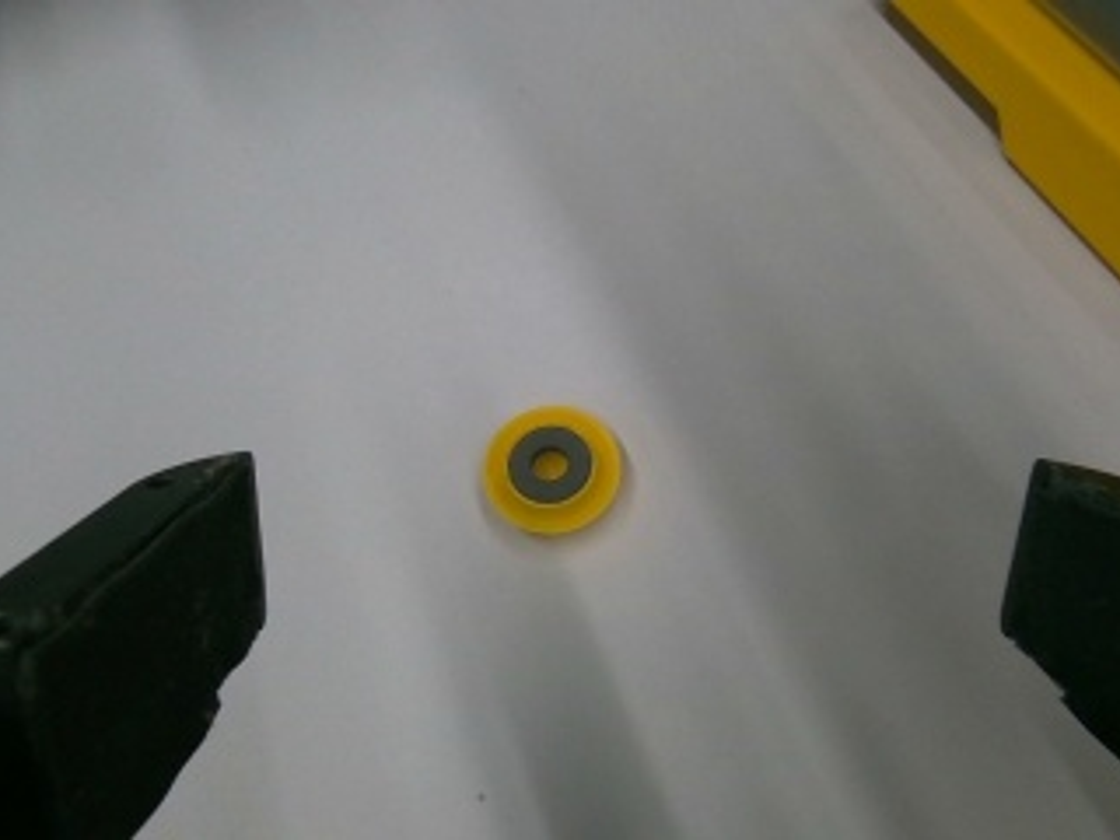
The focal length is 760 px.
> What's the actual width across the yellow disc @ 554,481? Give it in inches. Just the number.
1.2
